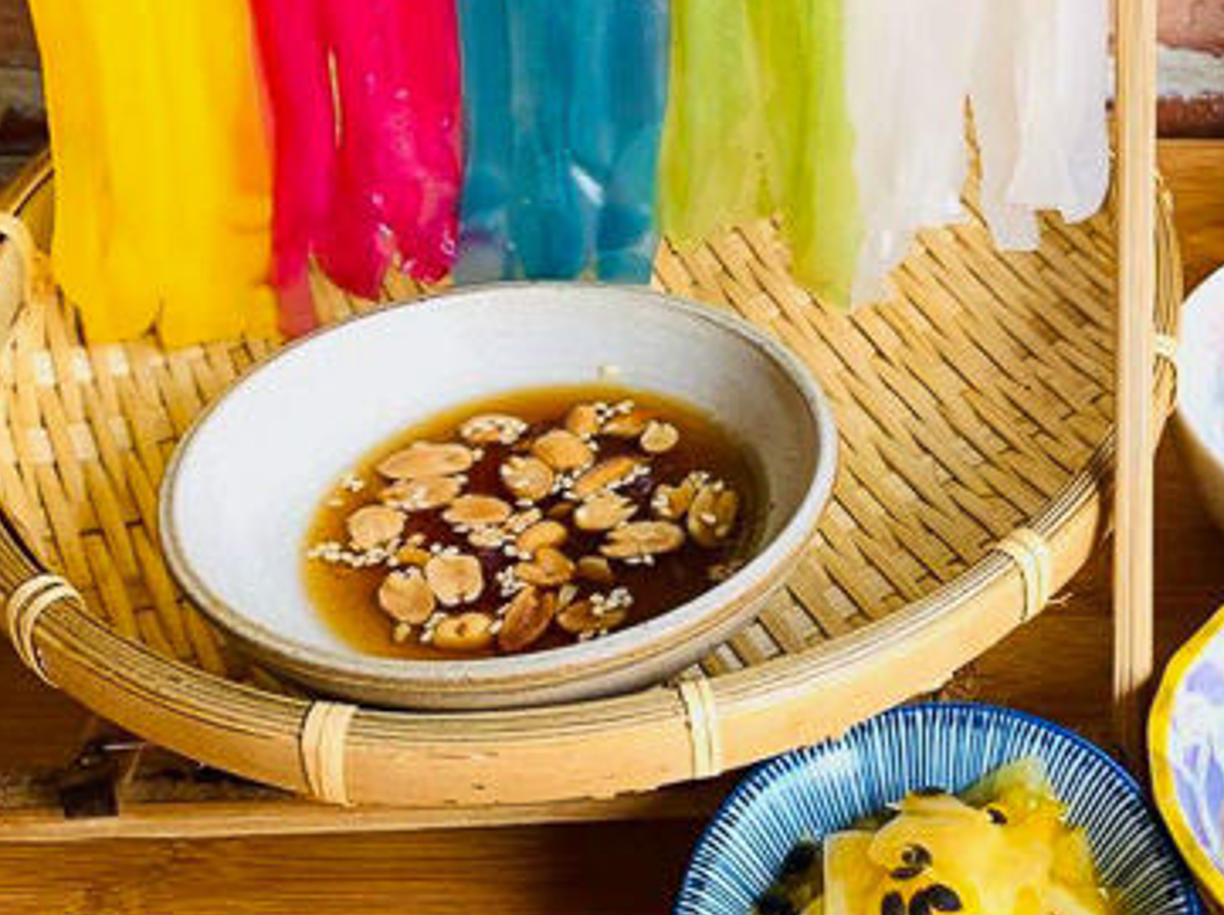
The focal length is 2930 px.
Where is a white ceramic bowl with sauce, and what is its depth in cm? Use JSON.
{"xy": [456, 371], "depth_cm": 64.3}
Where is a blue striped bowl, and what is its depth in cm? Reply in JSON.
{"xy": [879, 787], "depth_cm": 57.6}
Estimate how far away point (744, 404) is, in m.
0.629
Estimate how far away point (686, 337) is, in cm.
63.8
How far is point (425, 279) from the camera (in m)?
0.660
